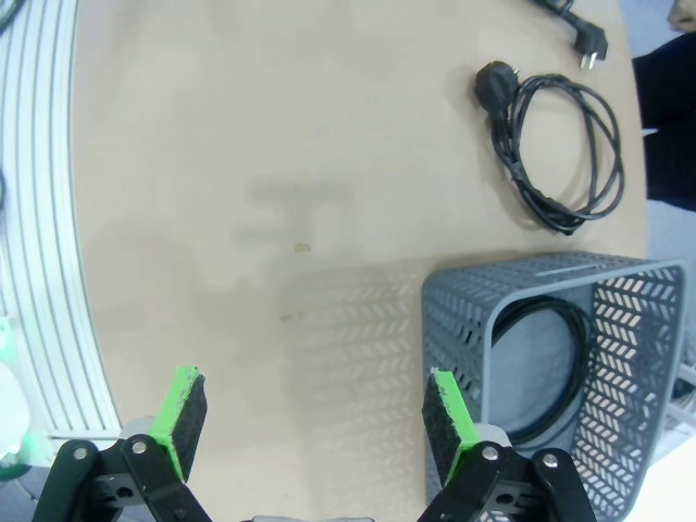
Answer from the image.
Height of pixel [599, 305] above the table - 1.5 cm
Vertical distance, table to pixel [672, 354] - 11.9 cm
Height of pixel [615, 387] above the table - 5.4 cm
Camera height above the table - 31.2 cm
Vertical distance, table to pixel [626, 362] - 6.3 cm
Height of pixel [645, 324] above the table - 8.1 cm
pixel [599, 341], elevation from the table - 2.0 cm
